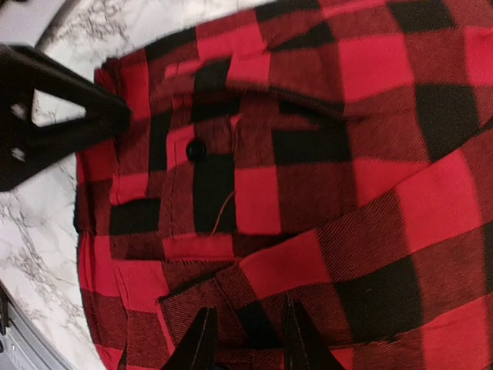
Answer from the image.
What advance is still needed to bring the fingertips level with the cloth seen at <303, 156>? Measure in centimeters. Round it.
5 centimeters
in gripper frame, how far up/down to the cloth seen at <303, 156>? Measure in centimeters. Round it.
Up 5 centimeters
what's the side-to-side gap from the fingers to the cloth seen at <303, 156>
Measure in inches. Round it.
Right 1 inch
